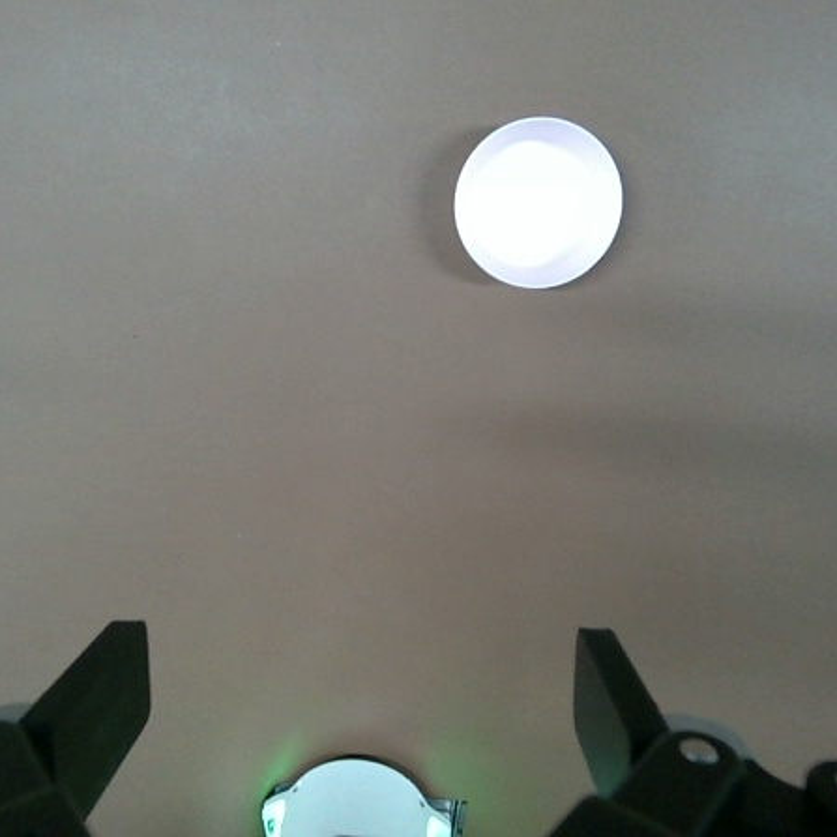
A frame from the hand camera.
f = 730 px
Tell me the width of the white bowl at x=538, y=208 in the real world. about 12.3 cm
